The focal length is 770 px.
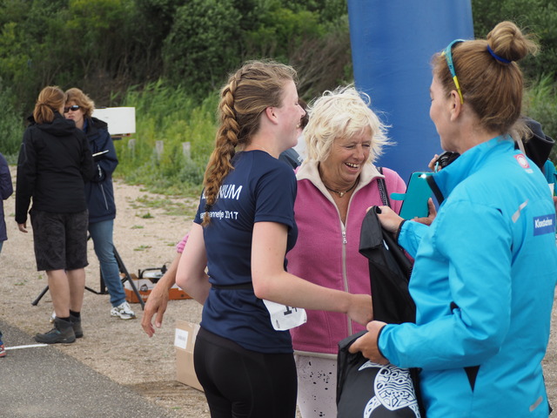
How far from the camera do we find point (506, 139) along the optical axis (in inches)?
77.0

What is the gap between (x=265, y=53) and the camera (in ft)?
103

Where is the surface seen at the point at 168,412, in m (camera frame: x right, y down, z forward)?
(-0.70, 1.30, 4.91)

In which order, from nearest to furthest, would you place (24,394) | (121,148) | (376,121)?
(376,121), (24,394), (121,148)

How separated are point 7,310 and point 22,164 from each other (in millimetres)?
2003

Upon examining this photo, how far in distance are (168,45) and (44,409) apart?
2686cm

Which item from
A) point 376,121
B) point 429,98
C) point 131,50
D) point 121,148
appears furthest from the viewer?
point 131,50

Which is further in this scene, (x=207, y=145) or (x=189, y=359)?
(x=207, y=145)

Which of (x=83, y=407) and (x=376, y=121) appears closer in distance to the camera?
(x=376, y=121)

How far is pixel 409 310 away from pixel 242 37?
98.5 ft

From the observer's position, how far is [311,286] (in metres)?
2.39

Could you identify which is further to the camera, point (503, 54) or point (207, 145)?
point (207, 145)

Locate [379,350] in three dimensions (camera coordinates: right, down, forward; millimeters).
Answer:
(267, 375, 2033)

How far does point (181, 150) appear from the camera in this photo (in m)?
18.1

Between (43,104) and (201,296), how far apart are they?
410 centimetres

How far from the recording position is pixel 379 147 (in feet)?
10.4

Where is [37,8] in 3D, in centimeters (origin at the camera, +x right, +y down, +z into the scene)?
(-1015, -846, 3231)

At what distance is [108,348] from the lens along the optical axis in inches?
252

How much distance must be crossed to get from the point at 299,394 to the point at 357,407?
3.51 feet

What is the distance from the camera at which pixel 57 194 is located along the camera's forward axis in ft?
21.0

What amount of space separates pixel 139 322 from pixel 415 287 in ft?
18.3

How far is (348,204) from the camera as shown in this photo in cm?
305

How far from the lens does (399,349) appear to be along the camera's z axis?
6.26ft
